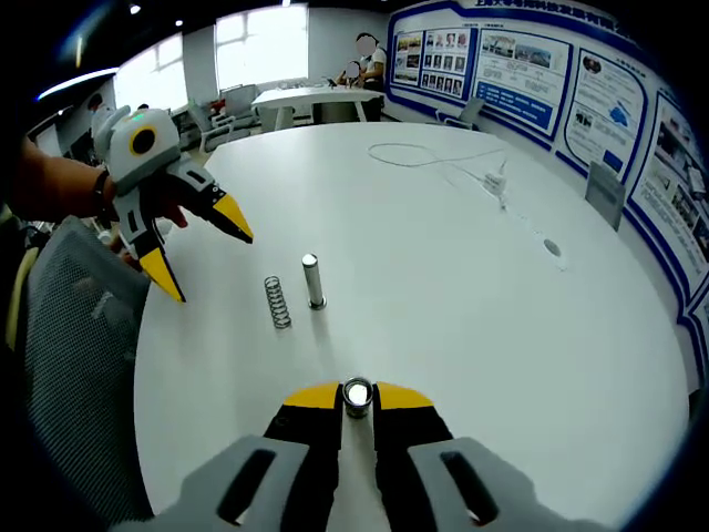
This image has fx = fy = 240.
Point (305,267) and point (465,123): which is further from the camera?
Point (465,123)
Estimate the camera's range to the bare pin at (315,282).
18.3 cm
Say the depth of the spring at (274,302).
20.1 cm
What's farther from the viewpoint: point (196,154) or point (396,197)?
Point (196,154)
